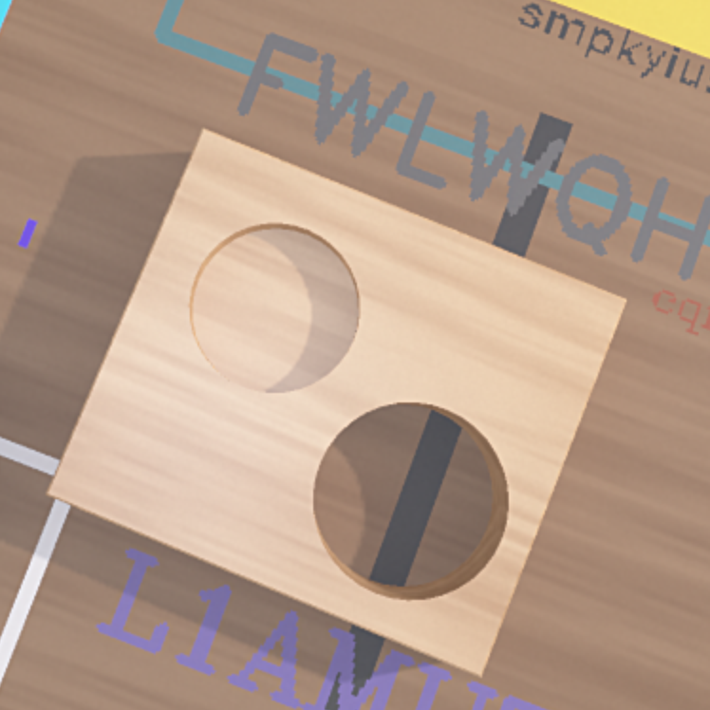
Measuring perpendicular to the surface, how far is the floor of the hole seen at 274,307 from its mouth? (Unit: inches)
0.3
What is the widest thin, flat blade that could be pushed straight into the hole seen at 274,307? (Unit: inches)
1.4
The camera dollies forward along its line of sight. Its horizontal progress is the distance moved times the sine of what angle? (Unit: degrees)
4
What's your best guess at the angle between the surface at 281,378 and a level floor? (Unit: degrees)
0
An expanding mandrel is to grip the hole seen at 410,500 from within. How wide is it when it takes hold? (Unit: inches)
1.6
